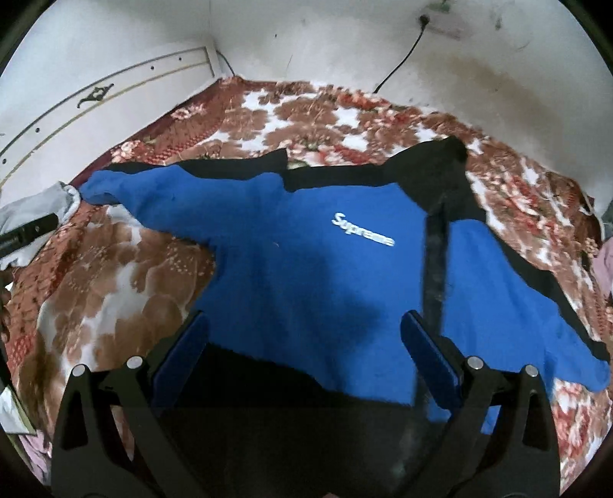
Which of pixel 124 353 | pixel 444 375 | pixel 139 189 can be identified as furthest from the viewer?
pixel 139 189

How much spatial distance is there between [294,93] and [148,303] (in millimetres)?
818

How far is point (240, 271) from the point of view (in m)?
0.275

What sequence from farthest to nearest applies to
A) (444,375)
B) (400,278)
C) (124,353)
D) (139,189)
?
(139,189) → (400,278) → (124,353) → (444,375)

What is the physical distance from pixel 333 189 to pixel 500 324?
1.151ft

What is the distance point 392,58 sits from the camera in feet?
1.961

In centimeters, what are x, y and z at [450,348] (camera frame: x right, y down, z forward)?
(5.7, 3.9, 7.5)

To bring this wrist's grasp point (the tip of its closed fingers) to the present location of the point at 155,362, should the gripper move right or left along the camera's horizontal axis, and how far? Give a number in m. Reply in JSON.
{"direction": "left", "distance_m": 0.056}

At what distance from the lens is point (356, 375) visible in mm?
213

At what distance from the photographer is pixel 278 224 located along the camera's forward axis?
33.5 cm

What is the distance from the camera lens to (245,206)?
1.155ft

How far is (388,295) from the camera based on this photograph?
28.2 cm

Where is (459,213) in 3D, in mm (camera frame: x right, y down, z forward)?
(284, -68, 371)

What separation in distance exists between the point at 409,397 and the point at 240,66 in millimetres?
1244

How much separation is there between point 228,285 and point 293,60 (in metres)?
0.942

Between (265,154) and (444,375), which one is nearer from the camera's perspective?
(444,375)

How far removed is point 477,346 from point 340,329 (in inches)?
7.55

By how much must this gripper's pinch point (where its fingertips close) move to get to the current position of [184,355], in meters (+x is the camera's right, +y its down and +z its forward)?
(-0.052, 0.008, -0.047)

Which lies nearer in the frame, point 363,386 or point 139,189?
point 363,386

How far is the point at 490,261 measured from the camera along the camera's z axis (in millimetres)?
310

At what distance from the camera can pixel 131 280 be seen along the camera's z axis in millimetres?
262

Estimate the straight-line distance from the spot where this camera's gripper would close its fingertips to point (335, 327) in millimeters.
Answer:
130

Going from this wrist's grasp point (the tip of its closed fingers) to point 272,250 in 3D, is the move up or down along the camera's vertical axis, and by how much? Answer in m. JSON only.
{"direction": "up", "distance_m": 0.036}

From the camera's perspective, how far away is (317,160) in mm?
481

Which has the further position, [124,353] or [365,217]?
[365,217]

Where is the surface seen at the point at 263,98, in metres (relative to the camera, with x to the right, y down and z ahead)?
(-0.155, -0.540, 0.706)

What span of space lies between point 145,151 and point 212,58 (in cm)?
67.8
